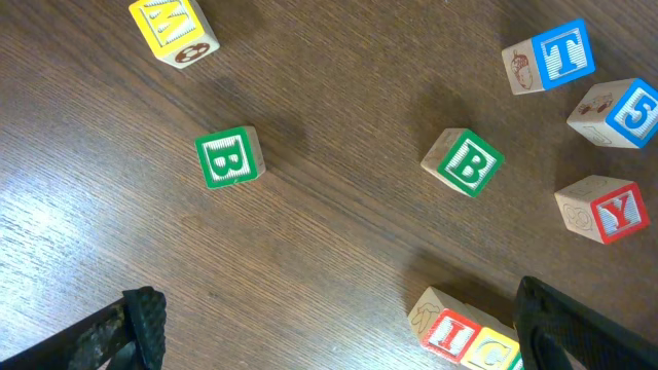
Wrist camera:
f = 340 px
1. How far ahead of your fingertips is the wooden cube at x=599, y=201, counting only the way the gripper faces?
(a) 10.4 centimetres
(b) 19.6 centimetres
a
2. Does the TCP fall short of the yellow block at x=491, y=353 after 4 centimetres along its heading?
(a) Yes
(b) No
a
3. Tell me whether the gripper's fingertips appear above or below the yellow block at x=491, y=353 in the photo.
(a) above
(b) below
a
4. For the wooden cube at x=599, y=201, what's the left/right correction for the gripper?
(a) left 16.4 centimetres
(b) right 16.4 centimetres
b
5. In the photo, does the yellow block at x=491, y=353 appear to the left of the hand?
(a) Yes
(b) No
b
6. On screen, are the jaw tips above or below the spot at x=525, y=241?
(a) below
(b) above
a
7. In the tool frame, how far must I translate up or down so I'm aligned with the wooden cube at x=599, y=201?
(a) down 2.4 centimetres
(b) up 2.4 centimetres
a
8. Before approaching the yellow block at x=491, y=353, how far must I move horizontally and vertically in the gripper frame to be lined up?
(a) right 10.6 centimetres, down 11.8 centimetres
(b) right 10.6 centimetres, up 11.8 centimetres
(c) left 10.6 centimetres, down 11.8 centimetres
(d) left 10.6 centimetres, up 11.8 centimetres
a
